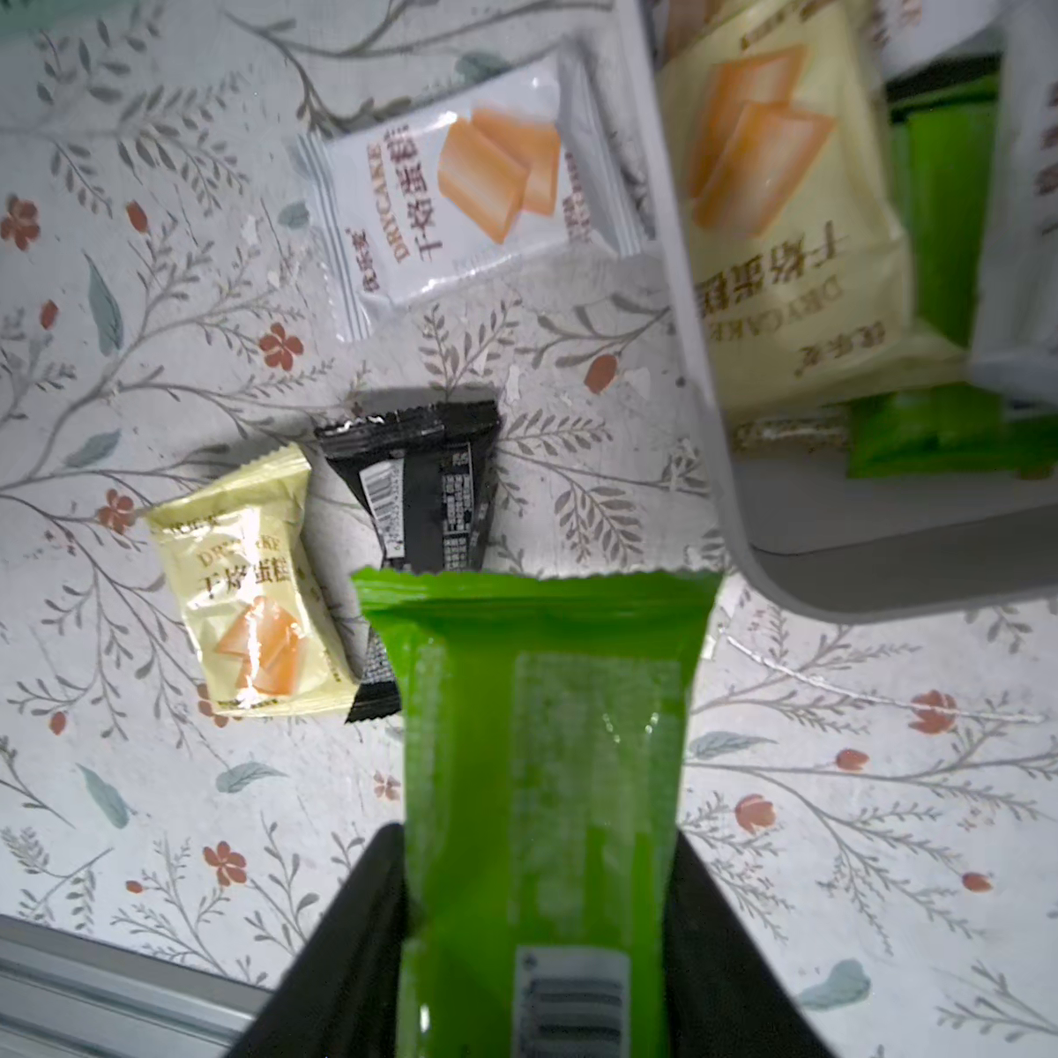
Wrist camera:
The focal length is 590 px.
the pale yellow packet at pixel [230, 534] length estimate = 7.5 centimetres
farther item, the green cookie packet at pixel [554, 883] vs the black packet at pixel [406, 457] = the black packet
